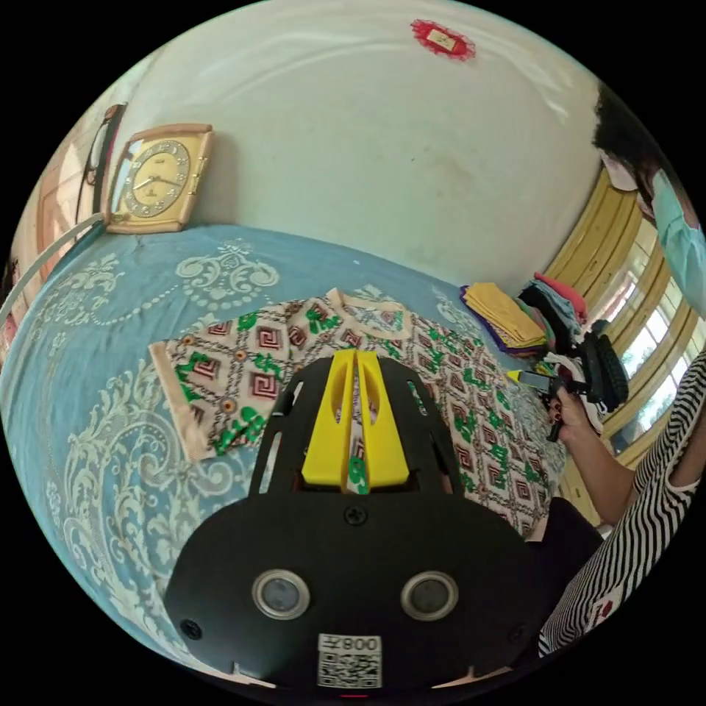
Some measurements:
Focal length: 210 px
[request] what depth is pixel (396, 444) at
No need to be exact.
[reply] Approx. 0.07 m
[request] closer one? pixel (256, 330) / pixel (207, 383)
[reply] Pixel (207, 383)
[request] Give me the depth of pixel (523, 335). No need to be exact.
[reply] Approx. 0.93 m
